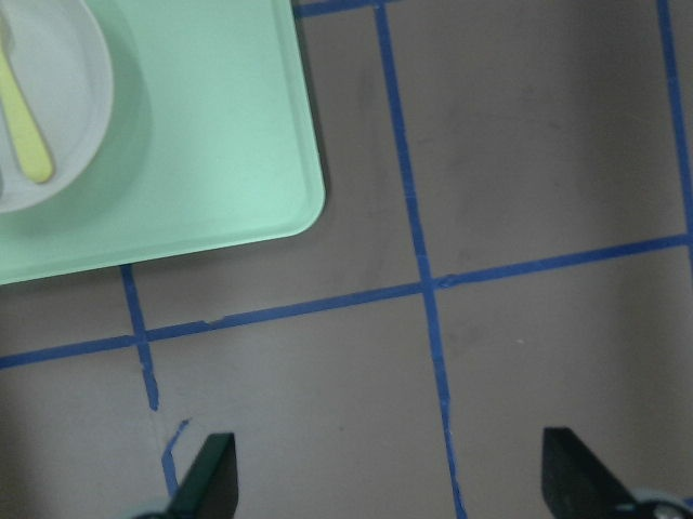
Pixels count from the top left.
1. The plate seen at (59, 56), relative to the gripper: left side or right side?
Left.
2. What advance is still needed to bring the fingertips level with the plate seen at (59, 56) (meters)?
Roughly 0.251 m.
